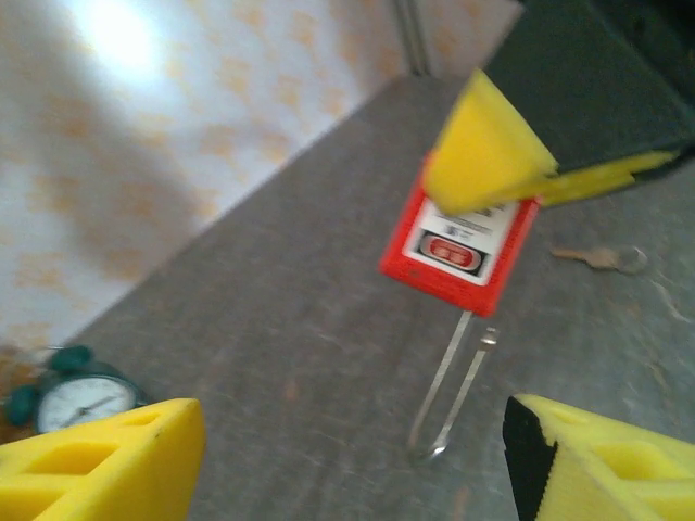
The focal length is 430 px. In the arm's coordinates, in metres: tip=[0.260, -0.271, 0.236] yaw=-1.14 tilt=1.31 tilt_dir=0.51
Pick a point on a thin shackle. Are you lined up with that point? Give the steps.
Thin shackle: at (447, 391)
Going straight down, the gripper lands: below the picture
Error right in the picture ~ 0.008 m
Error up in the picture ~ 0.135 m
Picture right, in the arm's axes = (cos(yaw), sin(yaw)) = (cos(-1.14), sin(-1.14)) = (0.418, -0.909)
Picture up, in the arm's axes = (-sin(yaw), cos(yaw)) = (0.909, 0.418)
Move = error right * picture right + error up * picture up = 0.008 * (0.418, -0.909) + 0.135 * (0.909, 0.418) = (0.126, 0.049) m
Target = tip + move = (0.260, -0.271) + (0.126, 0.049) = (0.386, -0.222) m
Distance to move = sqrt(0.126**2 + 0.049**2) = 0.135 m
Lined up (within 0.02 m)? 0.135 >= 0.02, so no
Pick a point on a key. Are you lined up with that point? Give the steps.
Key: at (597, 257)
Going straight down, the gripper lands: below the picture
Error right in the picture ~ 0.156 m
Error up in the picture ~ 0.231 m
Picture right, in the arm's axes = (cos(yaw), sin(yaw)) = (cos(-1.14), sin(-1.14)) = (0.418, -0.909)
Picture up, in the arm's axes = (-sin(yaw), cos(yaw)) = (0.909, 0.418)
Move = error right * picture right + error up * picture up = 0.156 * (0.418, -0.909) + 0.231 * (0.909, 0.418) = (0.275, -0.045) m
Target = tip + move = (0.260, -0.271) + (0.275, -0.045) = (0.535, -0.316) m
Distance to move = sqrt(0.275**2 + (-0.045)**2) = 0.279 m
Lined up (within 0.02 m)? 0.279 >= 0.02, so no
